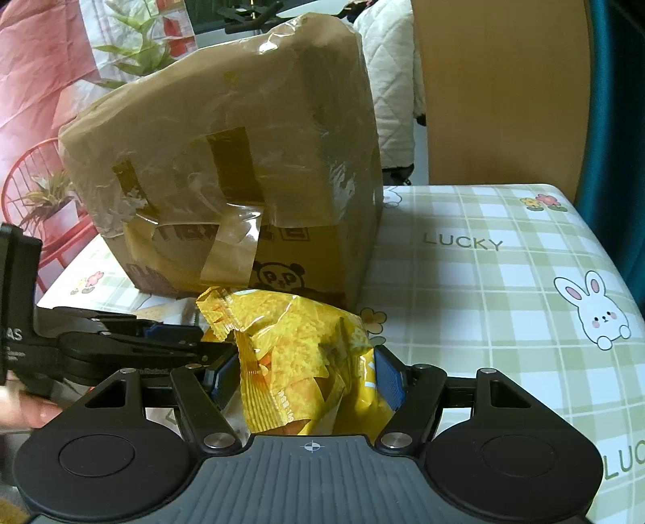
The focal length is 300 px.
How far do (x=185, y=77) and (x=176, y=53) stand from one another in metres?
1.064

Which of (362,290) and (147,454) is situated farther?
(362,290)

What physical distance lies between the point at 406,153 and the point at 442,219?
0.488m

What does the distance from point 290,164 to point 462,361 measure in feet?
0.595

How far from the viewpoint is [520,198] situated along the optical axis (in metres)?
0.335

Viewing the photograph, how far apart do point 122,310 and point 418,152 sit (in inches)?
31.56

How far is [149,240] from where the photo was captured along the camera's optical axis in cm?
26.2

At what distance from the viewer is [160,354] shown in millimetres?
154

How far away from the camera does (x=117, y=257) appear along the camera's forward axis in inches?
12.38

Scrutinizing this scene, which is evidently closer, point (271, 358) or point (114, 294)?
point (271, 358)

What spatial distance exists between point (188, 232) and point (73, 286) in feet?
1.257

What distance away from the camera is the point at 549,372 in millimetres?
166

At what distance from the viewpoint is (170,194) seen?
0.684 ft

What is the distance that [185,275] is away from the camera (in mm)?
283

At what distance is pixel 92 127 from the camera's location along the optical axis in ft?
0.587

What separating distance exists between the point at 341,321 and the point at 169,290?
252mm

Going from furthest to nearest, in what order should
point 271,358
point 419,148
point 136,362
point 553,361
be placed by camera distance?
point 419,148 → point 553,361 → point 136,362 → point 271,358

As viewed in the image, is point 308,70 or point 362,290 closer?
point 308,70

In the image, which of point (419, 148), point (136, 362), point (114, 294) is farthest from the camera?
point (419, 148)

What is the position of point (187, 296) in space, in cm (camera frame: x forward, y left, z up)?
(31.2, 13.4, -1.7)

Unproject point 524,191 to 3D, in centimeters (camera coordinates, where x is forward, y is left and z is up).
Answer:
(35.1, -32.3, 13.5)

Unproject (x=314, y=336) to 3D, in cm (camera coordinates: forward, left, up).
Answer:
(12.3, -0.2, -2.3)

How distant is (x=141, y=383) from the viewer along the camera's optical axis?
7.7 cm
